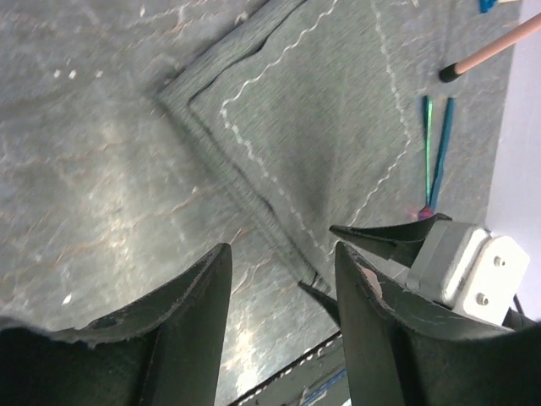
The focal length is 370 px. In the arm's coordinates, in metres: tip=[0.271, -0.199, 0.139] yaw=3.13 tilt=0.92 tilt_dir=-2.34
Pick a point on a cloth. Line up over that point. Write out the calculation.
Cloth: pixel (292, 106)
Going straight down, the gripper lands at: (150, 194)
Offset right in the image ≈ 0.128 m
Offset up in the image ≈ 0.057 m
Image right, in the arm's axes = (cos(yaw), sin(yaw)) = (cos(3.13), sin(3.13)) = (-1.000, 0.012)
Image up, in the arm's axes = (-sin(yaw), cos(yaw)) = (-0.012, -1.000)
Move = offset right * image right + offset up * image up = 0.128 * (-1.000, 0.012) + 0.057 * (-0.012, -1.000) = (-0.129, -0.055) m
New position = tip + move = (0.271, -0.199) + (-0.129, -0.055) = (0.142, -0.254) m
Length of the move = sqrt((-0.129)^2 + (-0.055)^2) = 0.140 m
Lined up before moving (within 0.02 m)? 0.140 >= 0.02, so no
